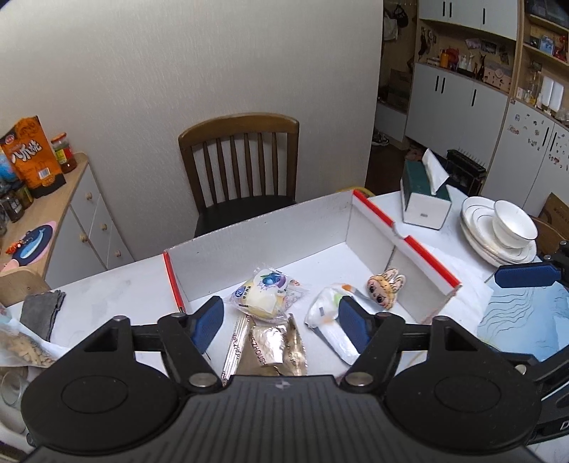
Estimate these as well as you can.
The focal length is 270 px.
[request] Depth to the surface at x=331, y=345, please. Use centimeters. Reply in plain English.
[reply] It's about 31.4 cm away.
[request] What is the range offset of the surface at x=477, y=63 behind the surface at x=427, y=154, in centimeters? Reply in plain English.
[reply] 99.1 cm, approximately.
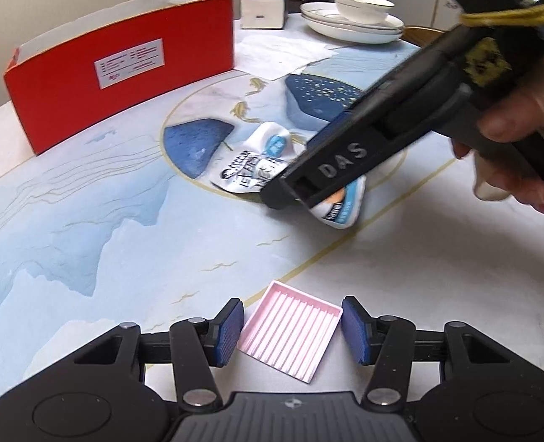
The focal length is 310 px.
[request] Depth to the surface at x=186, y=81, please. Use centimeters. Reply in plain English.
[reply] It's about 35.9 cm away.
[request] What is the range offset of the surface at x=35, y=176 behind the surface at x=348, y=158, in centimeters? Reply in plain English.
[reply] 14.0 cm, approximately.
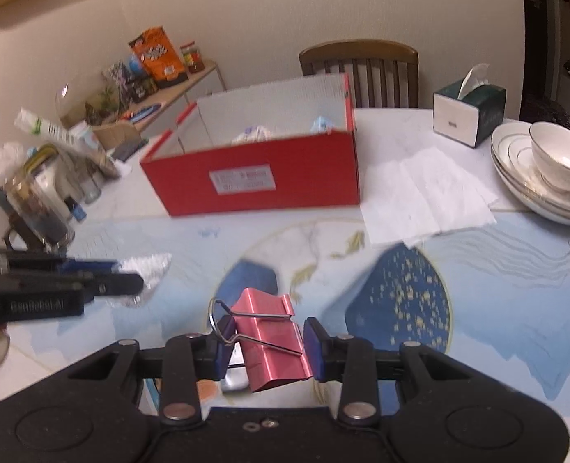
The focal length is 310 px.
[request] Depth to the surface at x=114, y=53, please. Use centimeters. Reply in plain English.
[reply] It's about 97.4 cm away.
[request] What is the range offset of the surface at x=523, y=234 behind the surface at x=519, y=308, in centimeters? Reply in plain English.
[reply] 5.5 cm, approximately.
